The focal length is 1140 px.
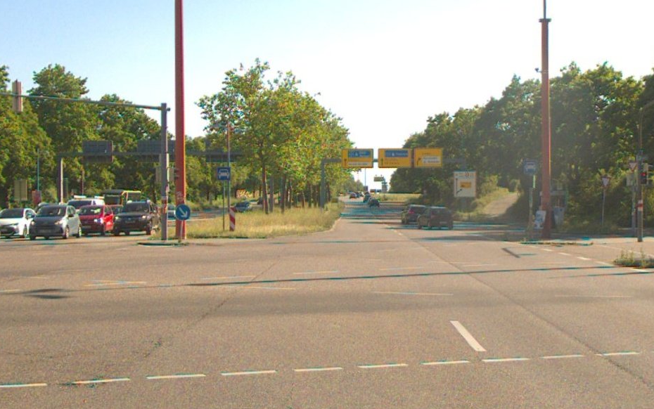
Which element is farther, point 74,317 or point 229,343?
point 74,317

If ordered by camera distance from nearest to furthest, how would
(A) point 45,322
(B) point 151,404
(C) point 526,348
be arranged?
(B) point 151,404, (C) point 526,348, (A) point 45,322

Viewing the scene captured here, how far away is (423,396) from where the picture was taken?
9.49 metres

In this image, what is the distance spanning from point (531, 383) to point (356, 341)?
3149 mm

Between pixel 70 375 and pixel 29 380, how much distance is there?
43 cm

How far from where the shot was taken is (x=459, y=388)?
980cm

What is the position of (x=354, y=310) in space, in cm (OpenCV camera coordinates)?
(41, 149, 1667)

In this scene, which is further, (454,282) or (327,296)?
(454,282)

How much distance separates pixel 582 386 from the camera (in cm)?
998

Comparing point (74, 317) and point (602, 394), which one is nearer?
point (602, 394)

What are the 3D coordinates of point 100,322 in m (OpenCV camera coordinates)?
(-2.97, 1.48, 14.96)

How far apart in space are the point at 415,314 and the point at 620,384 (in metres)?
6.20

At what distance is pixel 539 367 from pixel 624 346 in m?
2.06

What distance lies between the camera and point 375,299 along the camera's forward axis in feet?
61.6

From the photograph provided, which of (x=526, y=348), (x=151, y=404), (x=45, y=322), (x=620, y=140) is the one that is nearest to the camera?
(x=151, y=404)

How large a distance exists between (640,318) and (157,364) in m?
7.44

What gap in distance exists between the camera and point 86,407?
890 cm

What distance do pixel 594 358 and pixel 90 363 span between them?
5164 millimetres

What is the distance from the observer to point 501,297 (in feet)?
63.1

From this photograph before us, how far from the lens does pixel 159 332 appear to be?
45.2ft

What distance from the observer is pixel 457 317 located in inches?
622

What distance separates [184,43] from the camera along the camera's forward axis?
4811 cm

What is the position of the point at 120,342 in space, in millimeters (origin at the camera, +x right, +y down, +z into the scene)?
(-2327, 1489, 12879)
